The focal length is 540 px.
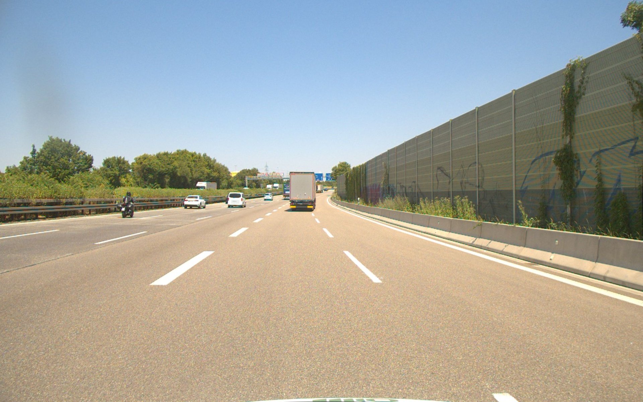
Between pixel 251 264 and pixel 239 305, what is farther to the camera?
pixel 251 264

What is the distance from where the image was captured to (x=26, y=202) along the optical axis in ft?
96.5

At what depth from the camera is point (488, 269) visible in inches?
480

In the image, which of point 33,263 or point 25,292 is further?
point 33,263

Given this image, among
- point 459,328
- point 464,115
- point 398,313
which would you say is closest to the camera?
point 459,328

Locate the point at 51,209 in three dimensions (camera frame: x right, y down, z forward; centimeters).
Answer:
(-1628, 68, 3195)

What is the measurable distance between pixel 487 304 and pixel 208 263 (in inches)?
271

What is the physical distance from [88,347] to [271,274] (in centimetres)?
559

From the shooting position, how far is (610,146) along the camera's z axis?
14.3m

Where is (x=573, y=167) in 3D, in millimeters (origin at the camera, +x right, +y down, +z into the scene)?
(7363, -852, 16162)

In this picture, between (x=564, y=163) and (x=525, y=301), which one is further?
(x=564, y=163)

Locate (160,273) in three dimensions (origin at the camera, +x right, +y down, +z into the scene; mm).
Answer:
(-3303, 1439, 10739)

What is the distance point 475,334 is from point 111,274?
744 centimetres

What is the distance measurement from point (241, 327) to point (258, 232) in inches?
675

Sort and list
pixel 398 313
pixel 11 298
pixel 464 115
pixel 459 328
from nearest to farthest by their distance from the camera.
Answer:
pixel 459 328
pixel 398 313
pixel 11 298
pixel 464 115

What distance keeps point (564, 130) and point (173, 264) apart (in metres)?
12.0

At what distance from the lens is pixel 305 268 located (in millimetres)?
11979

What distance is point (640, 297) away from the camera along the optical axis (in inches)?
349

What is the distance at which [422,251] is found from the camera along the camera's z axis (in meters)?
16.0

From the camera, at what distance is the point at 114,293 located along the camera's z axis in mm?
8601

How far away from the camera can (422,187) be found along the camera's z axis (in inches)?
1376

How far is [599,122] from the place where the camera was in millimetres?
14830

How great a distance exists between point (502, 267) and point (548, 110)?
7.44m
